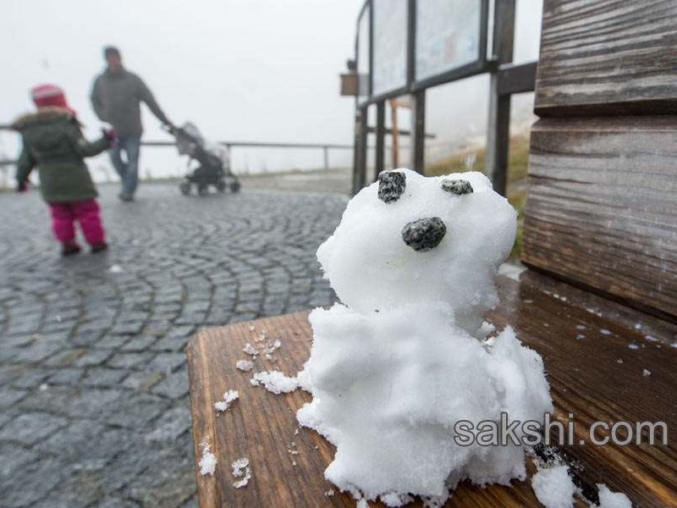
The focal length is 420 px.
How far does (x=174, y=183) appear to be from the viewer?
36.6 feet

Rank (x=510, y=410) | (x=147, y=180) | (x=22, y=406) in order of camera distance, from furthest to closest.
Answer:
(x=147, y=180), (x=22, y=406), (x=510, y=410)

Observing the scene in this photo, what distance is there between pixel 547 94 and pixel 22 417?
8.60 feet

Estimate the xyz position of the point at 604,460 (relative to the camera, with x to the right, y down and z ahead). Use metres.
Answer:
(0.49, 0.38, 0.79)

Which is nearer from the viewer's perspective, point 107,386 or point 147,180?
point 107,386

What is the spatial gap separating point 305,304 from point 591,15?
2.25 m

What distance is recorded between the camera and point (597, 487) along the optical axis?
73cm

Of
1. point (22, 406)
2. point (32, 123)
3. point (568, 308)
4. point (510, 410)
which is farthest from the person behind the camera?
point (32, 123)

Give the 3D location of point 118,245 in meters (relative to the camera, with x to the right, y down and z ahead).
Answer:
(-2.49, -0.10, 4.78)

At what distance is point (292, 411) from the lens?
0.95m

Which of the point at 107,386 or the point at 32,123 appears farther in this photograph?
the point at 32,123

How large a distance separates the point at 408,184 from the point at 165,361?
206cm

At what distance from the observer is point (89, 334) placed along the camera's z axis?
2723 mm

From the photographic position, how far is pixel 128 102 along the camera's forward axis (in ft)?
23.9

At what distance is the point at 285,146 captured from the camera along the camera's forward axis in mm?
12869

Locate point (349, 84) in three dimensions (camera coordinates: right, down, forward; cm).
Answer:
(15, -252, 630)

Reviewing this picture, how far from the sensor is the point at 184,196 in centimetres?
848

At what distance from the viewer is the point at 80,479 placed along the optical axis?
5.30 feet

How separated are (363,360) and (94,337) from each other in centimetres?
255

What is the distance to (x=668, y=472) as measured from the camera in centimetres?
76

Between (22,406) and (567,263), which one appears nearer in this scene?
(567,263)

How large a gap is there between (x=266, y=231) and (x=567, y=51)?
4127 millimetres

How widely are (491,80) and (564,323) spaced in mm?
2349
